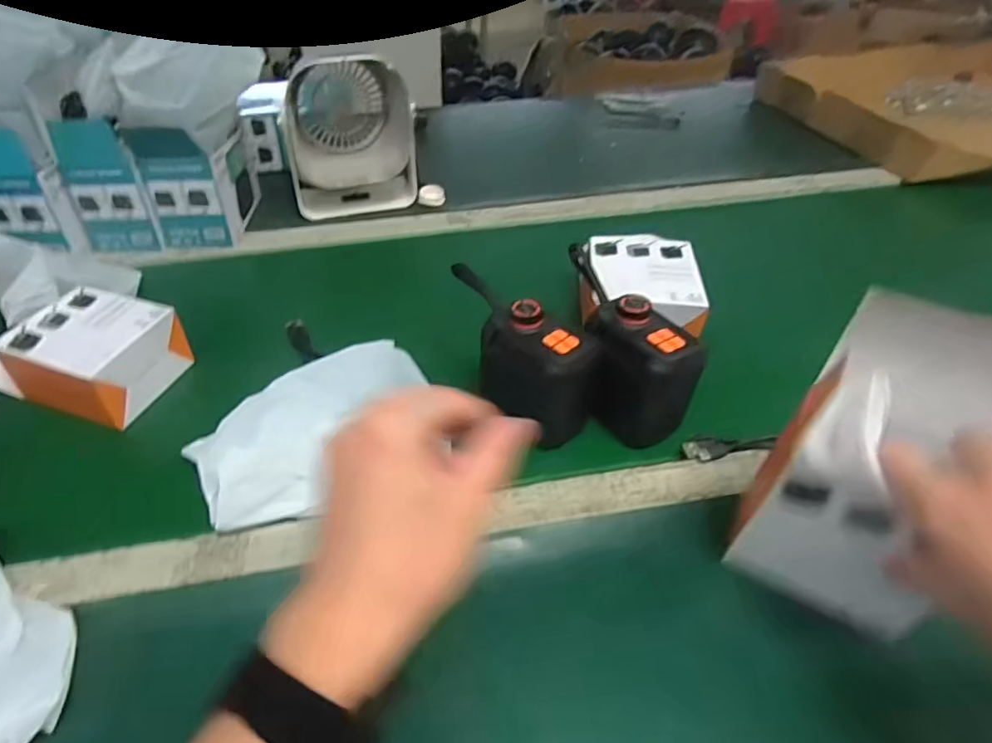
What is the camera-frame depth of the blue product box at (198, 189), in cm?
69.2
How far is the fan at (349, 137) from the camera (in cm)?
75.1
